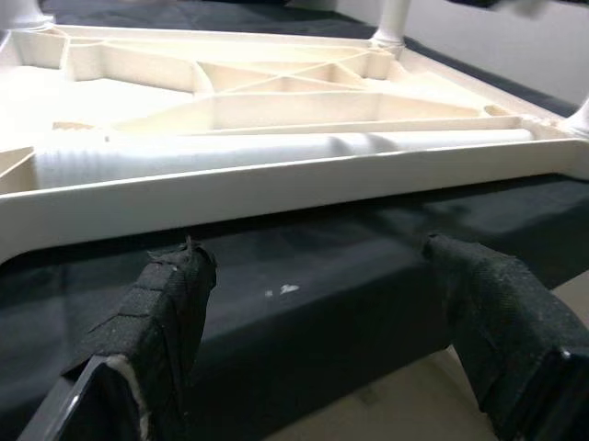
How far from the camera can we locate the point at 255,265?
181 millimetres

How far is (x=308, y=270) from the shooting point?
187 mm

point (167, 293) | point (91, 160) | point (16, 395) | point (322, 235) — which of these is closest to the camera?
point (167, 293)

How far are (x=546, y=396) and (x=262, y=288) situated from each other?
125mm

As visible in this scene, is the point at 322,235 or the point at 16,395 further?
the point at 322,235

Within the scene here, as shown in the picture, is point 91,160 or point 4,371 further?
point 91,160

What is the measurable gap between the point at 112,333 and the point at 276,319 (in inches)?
4.26

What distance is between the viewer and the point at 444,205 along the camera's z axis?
252 millimetres

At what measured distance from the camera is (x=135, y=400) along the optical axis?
61 mm

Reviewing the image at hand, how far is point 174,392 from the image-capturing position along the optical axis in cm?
7.4

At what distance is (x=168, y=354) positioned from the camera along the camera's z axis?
2.75 inches

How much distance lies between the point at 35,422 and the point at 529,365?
0.077m

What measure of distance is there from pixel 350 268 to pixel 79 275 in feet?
0.407

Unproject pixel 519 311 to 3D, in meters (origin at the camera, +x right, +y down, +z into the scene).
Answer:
(0.039, 0.016, 0.066)

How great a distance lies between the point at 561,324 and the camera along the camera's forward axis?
6.2cm

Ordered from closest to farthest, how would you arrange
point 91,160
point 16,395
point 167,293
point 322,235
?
point 167,293 → point 16,395 → point 91,160 → point 322,235

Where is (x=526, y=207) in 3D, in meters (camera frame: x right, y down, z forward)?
(0.163, -0.010, 0.267)

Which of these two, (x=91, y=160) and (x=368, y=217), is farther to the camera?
(x=368, y=217)

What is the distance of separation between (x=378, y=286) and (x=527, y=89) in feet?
1.675

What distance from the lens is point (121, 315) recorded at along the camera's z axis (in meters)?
0.066

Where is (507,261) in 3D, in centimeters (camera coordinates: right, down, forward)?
(4.4, 0.8, 7.8)

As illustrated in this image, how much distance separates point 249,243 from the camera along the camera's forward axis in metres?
0.191
